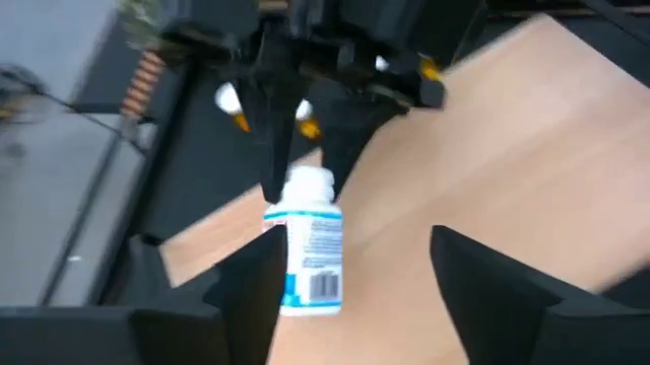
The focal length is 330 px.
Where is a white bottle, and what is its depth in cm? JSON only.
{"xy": [306, 211], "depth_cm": 18.1}
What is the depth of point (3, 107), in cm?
192.0
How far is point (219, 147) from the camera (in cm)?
49.6
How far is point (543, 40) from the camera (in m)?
0.277
